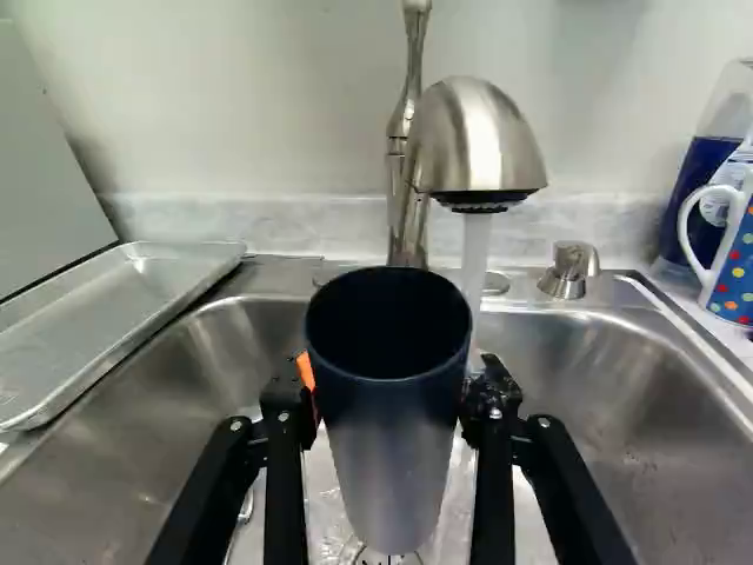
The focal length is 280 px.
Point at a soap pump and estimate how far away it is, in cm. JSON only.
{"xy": [570, 268], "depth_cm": 32.5}
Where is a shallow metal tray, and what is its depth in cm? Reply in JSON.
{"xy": [117, 312], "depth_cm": 34.9}
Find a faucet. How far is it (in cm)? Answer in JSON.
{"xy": [480, 141], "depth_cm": 11.2}
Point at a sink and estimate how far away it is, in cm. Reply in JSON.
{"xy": [611, 376], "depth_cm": 30.4}
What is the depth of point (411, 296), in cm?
16.3
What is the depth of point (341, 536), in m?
0.320
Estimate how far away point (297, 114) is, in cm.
38.3
